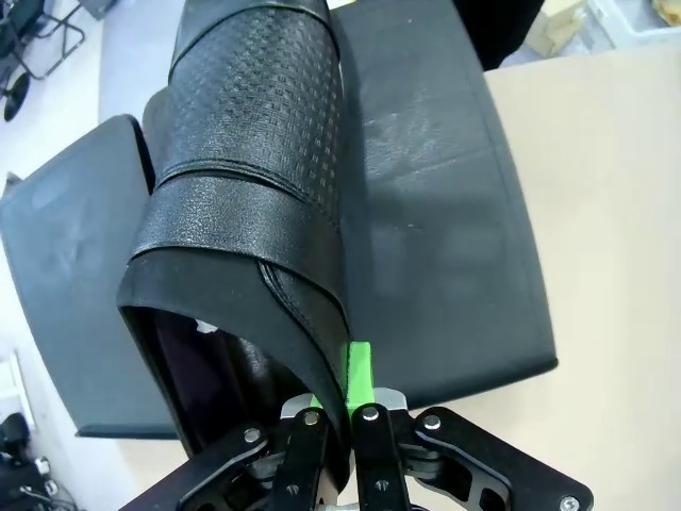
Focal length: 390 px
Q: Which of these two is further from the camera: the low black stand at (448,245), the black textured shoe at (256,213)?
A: the low black stand
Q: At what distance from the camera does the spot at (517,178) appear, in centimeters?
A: 20.1cm
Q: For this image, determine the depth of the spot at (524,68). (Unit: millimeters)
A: 282mm
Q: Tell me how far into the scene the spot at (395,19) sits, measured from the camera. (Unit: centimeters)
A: 19.2cm
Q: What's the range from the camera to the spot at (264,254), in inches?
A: 3.7in
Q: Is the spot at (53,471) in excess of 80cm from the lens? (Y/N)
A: Y
